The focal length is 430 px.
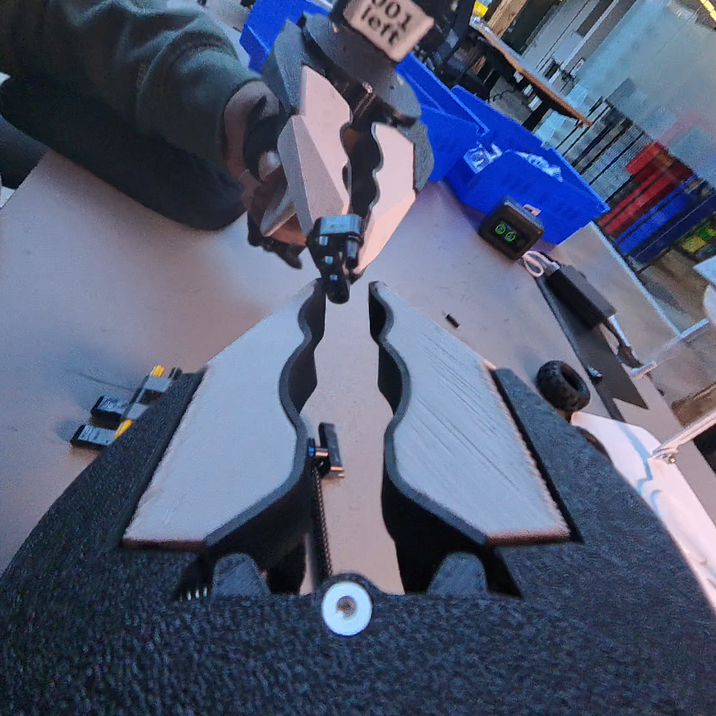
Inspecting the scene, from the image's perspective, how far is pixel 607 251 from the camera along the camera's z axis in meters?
4.344

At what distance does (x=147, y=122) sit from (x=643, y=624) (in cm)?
35.1

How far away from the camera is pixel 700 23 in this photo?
4.203 metres

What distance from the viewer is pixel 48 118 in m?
0.283

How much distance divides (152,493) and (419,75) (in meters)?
0.779

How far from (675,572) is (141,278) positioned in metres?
0.285

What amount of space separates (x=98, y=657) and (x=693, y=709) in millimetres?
65

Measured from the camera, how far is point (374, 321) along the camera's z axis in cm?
12.9

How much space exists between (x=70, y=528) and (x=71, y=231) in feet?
0.845

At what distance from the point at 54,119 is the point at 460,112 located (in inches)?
21.68

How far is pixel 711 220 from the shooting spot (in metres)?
4.156

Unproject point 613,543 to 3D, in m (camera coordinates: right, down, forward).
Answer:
(0.037, 0.026, 0.065)

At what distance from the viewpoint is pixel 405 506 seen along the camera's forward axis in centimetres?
7.3

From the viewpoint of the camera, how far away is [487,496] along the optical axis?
0.071m

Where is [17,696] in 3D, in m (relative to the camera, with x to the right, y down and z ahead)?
(-0.038, 0.037, 0.050)

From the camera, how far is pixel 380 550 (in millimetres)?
248

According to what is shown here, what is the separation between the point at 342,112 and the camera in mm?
182

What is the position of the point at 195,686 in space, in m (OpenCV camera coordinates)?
(-0.017, 0.034, 0.048)
